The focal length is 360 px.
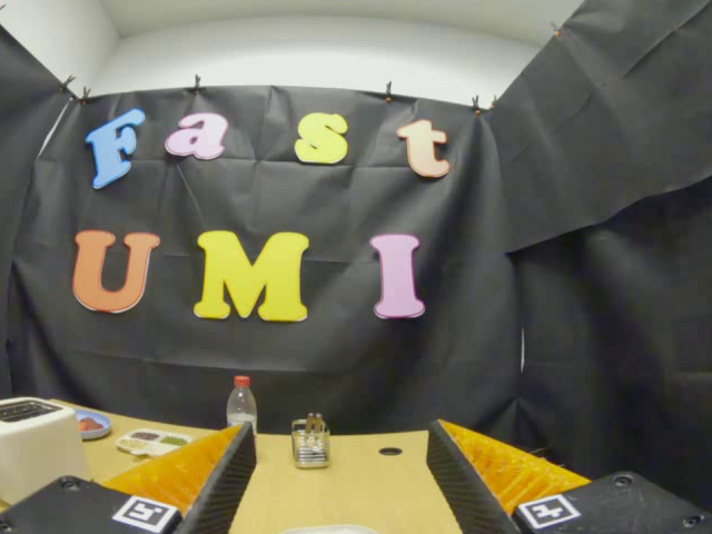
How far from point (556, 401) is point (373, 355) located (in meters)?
0.599

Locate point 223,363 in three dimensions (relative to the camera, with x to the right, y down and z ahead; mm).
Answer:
(-403, 336, 1001)

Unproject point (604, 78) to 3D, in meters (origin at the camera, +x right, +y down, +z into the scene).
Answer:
(0.681, -0.589, 0.653)

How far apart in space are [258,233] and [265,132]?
1.470ft

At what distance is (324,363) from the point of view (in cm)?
106.2

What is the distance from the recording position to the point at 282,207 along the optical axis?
116.1 cm

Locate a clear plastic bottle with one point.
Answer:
[240,405]

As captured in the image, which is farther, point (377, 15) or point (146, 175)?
point (377, 15)

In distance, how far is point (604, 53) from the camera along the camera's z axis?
2.033 ft

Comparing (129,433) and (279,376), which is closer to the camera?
(129,433)

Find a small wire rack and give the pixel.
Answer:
(308, 442)

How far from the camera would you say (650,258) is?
1.974 feet

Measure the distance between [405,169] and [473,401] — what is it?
0.954m

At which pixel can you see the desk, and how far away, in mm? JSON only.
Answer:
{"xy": [364, 484], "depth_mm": 556}

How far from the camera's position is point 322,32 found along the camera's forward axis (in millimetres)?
1525

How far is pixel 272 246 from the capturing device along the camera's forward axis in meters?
1.128

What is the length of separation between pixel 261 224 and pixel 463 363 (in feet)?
2.760

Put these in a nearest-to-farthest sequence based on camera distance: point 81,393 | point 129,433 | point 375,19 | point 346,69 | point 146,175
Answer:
1. point 129,433
2. point 81,393
3. point 146,175
4. point 346,69
5. point 375,19

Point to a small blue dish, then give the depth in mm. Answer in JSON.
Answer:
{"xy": [92, 424], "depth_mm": 624}

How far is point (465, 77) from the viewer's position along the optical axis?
4.930 feet

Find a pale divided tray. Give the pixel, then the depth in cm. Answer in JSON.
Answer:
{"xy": [152, 441], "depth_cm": 64.1}

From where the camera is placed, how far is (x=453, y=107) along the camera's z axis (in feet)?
4.395
